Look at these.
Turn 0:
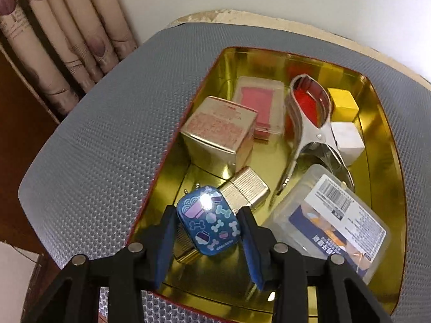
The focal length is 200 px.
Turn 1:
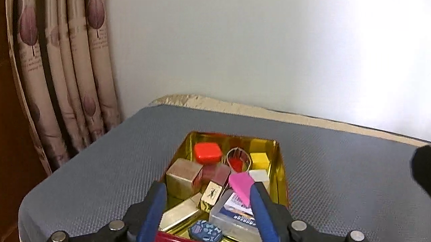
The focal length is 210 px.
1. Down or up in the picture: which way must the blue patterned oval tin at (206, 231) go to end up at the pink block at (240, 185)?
Up.
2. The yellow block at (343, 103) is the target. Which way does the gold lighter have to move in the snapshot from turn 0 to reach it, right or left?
Right.
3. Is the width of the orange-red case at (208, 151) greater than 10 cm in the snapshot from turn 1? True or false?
False.
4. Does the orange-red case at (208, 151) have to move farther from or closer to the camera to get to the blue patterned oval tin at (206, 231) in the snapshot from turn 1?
Closer.
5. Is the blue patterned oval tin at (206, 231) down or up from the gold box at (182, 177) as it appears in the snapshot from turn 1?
Down.
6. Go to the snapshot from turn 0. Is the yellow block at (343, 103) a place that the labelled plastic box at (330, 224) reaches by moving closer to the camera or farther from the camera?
Farther.
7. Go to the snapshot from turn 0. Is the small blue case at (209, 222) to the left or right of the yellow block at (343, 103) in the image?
Left.
